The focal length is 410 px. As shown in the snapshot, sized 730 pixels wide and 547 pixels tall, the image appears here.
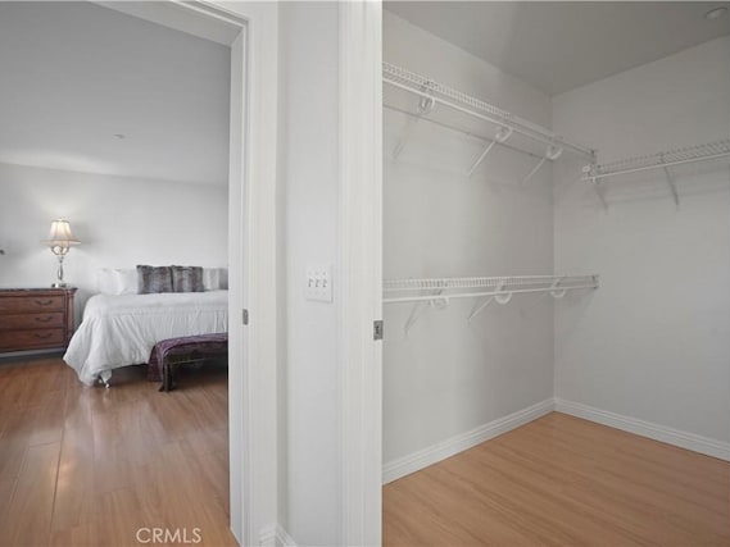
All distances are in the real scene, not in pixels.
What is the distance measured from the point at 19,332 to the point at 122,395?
87.8 inches

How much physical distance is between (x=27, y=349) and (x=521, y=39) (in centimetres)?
567

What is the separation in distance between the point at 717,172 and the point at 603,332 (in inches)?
45.1

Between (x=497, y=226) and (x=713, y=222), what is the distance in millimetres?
1165

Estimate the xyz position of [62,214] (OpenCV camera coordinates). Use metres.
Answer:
(-3.91, -0.76, 5.15)

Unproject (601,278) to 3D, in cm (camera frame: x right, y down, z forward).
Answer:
(161, 4, 290)

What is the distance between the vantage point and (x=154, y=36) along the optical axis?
2290mm

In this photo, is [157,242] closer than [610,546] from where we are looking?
No

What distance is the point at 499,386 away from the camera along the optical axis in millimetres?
2702

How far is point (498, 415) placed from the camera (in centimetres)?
269

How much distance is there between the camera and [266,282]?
4.91ft

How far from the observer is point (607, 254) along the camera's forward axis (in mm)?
2865

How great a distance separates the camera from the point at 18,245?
16.0 ft

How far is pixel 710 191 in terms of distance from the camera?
96.5 inches

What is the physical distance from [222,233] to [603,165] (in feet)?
17.0

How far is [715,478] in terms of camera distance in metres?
2.18

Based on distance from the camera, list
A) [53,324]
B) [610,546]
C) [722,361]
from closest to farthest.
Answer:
1. [610,546]
2. [722,361]
3. [53,324]

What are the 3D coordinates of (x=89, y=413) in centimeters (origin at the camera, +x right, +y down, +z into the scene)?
(-204, 103, 295)

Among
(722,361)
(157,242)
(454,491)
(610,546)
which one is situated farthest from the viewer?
(157,242)

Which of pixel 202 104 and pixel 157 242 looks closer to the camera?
pixel 202 104

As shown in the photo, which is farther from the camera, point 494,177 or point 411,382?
point 494,177

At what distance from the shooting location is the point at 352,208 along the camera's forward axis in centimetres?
122

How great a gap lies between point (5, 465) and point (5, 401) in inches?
55.6
